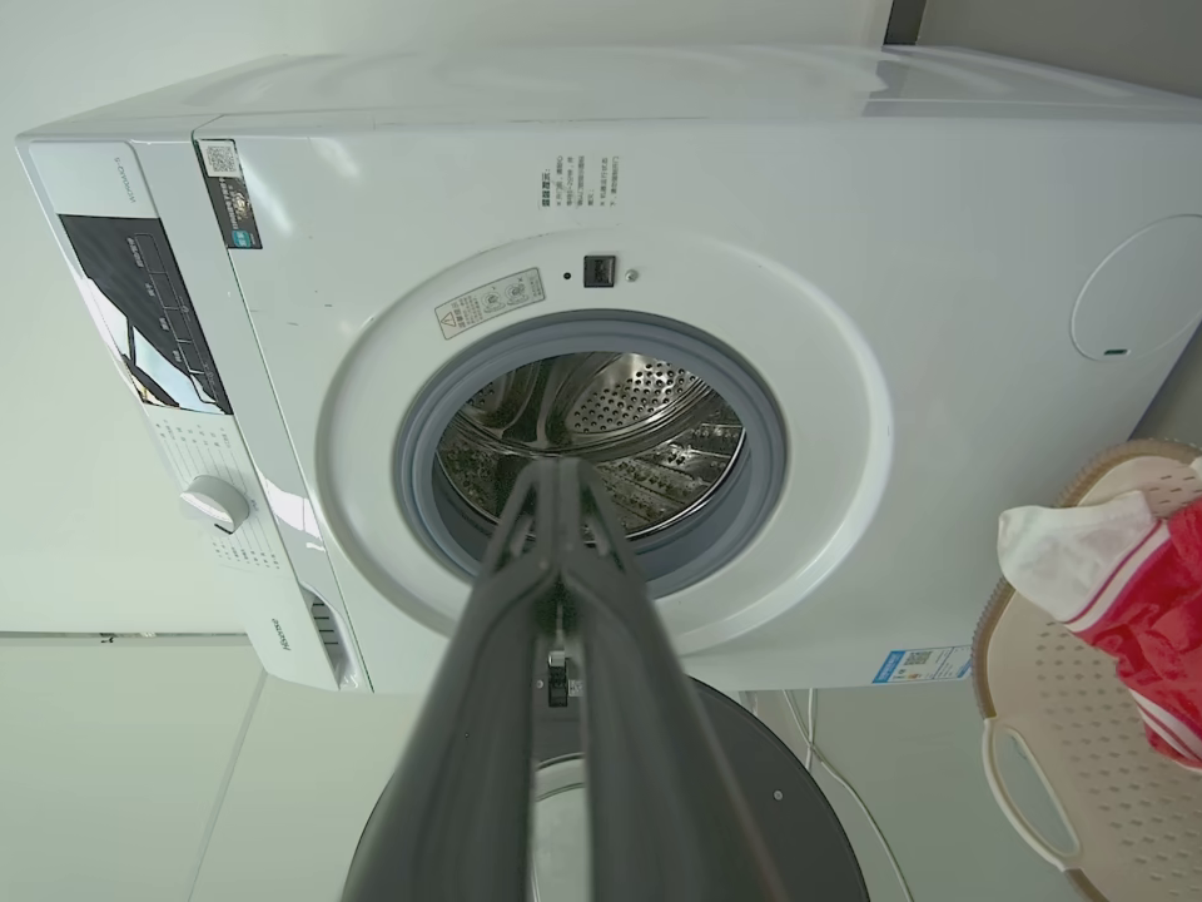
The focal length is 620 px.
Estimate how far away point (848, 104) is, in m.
0.383
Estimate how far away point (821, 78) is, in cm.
49.1
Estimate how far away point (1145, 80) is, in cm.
50.4
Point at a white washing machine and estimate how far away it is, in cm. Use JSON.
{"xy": [801, 277], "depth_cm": 41.3}
